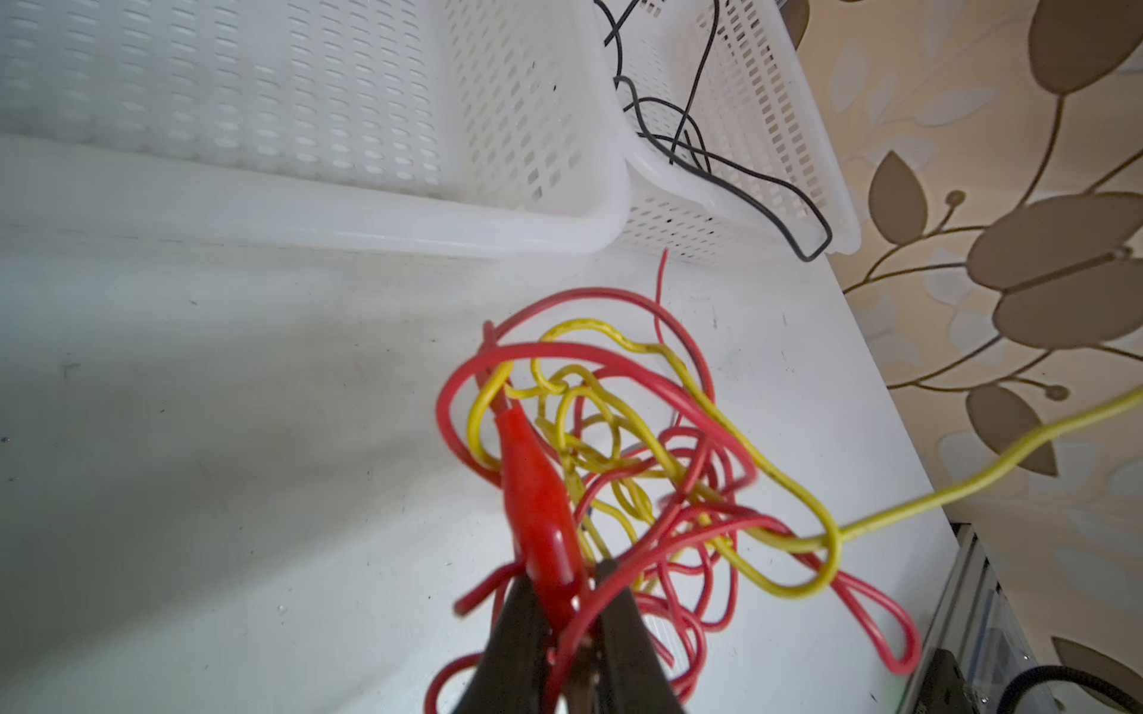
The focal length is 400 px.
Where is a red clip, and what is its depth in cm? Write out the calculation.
Pixel: (533, 524)
Opposite edges: (509, 524), (570, 510)
Apparent size = sqrt((570 - 509)^2 + (524 - 510)^2) = 63 px
Physical size: about 1.2 cm
Distance from the camera = focal length * physical size / apparent size = 400 * 1.2 / 63 = 7.6 cm
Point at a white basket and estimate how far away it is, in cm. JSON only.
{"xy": [411, 125], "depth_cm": 24.2}
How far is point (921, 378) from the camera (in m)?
0.529
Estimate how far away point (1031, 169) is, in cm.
42.3
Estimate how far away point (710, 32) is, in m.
0.406
